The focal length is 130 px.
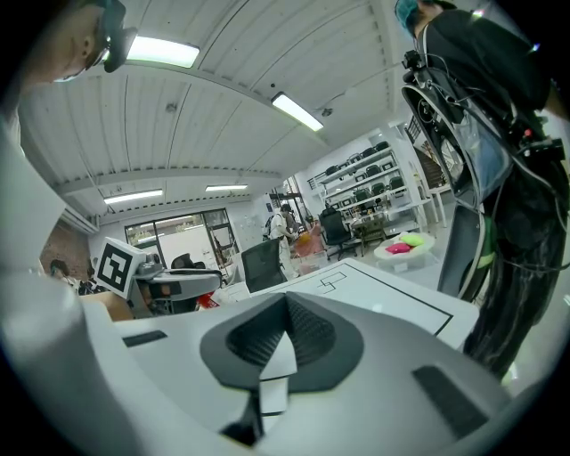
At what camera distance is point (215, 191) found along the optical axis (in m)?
4.026

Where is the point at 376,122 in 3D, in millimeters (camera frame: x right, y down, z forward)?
(2210, -2494, 2394)

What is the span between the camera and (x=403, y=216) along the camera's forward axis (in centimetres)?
291.8

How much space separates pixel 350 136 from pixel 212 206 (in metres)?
4.617

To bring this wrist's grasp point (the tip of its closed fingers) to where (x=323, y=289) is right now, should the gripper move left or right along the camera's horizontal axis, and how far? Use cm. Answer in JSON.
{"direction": "right", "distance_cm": 15.3}

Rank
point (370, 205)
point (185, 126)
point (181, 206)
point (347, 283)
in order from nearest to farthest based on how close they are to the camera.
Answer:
point (347, 283) → point (185, 126) → point (370, 205) → point (181, 206)

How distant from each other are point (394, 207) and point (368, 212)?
68.9 cm

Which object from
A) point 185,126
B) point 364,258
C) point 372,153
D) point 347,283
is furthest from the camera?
point 372,153

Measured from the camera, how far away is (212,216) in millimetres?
4150

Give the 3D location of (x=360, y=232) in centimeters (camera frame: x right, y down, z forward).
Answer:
(172.2, 15.1, 283.2)

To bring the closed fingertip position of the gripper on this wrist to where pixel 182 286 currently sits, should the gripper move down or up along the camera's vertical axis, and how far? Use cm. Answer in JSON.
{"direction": "down", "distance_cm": 3.1}

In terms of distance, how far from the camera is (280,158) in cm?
343.2

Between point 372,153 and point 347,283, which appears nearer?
point 347,283

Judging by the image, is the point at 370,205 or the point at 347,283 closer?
the point at 347,283

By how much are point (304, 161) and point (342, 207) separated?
1.864 m

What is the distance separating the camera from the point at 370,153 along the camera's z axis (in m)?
2.484

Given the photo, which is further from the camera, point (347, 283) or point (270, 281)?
point (270, 281)

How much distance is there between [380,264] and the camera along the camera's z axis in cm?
151.8

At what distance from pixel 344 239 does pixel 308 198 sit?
275.8 centimetres

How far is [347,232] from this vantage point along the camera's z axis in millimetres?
2781

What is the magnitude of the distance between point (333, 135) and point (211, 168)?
3.112 meters

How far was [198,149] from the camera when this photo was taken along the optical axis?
198.7cm

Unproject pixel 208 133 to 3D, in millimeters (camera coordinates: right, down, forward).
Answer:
(-1237, -1503, 1759)

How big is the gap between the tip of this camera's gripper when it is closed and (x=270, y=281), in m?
1.451

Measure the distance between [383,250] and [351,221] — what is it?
3.567 feet

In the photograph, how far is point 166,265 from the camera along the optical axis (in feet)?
10.345

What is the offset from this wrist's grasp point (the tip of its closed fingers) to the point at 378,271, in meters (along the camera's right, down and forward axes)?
(0.348, 0.115, 0.314)
